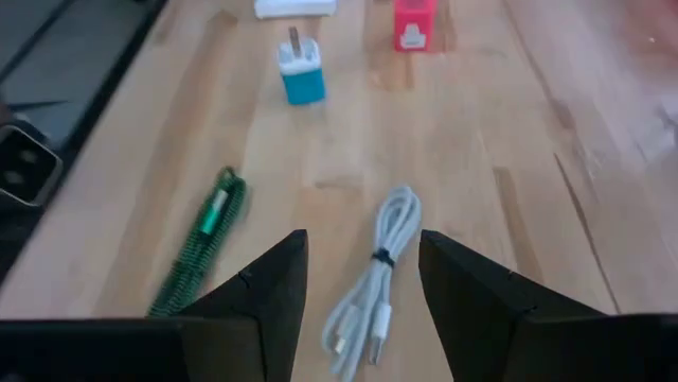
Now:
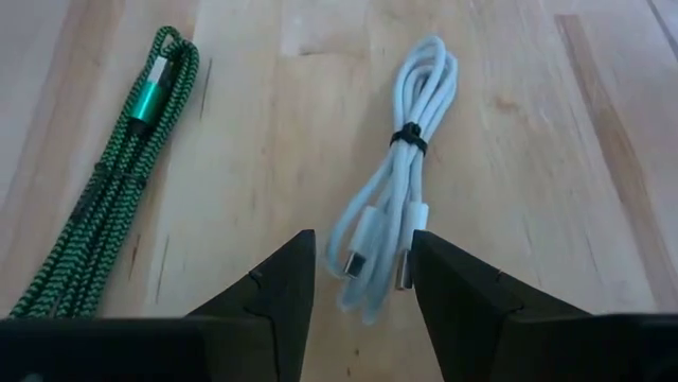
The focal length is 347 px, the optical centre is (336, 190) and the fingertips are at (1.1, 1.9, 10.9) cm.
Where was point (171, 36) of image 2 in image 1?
[229, 174]
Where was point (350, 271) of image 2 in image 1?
[336, 349]
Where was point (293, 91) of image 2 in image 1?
[309, 214]
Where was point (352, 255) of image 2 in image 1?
[338, 338]
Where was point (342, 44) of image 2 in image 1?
[344, 181]
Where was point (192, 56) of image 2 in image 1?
[242, 189]
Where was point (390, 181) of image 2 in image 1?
[367, 288]
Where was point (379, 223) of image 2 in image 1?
[358, 317]
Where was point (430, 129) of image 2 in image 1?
[398, 250]
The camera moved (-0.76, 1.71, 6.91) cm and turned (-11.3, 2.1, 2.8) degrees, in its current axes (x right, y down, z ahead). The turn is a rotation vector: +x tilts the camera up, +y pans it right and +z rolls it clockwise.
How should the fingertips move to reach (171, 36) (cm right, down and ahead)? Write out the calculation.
Match in image 1: (229, 174)
Lens distortion: small
Corrected for the turn = (229, 174) rotated by (11.3, -2.1, -2.8) degrees = (209, 109)
Parallax in y = 109 - 36 = 73 px
Pixels from centre = 109 - 190 = -81 px
Depth = (focal length * move down - pixels from centre * move ahead) / parallax = (347 * 1.71 - (-81) * 6.91) / 73 = (593.37 - (-559.71)) / 73 = 1153.08 / 73 = 15.8 cm
Right of the camera = (x - centre x) * depth / focal length = (171 - 336) * 15.8 / 347 = -7.5 cm
Down from the camera = (y - centre y) * depth / focal length = (36 - 190) * 15.8 / 347 = -7.0 cm
Offset = (right, down, depth) - fingertips = (-7.5, -7.0, 15.8) - (1.1, 1.9, 10.9) = (-8.6, -8.9, 4.9) cm
Between the fingers? no
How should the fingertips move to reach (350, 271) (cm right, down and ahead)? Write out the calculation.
Match in image 1: (336, 349)
Lens distortion: small
Corrected for the turn = (336, 349) rotated by (11.3, -2.1, -2.8) degrees = (329, 272)
Parallax in x = 329 - 350 = -21 px
Pixels from centre = 329 - 336 = -7 px
Depth = (focal length * move right - pixels from centre * move ahead) / parallax = (347 * (-0.76) - (-7) * 6.91) / (-21) = (-263.72 - (-48.37)) / (-21) = -215.35 / (-21) = 10.3 cm
Right of the camera = (x - centre x) * depth / focal length = (350 - 336) * 10.3 / 347 = 0.4 cm
Down from the camera = (y - centre y) * depth / focal length = (271 - 190) * 10.3 / 347 = 2.4 cm
Offset = (right, down, depth) - fingertips = (0.4, 2.4, 10.3) - (1.1, 1.9, 10.9) = (-0.7, 0.5, -0.6) cm
Between the fingers? yes
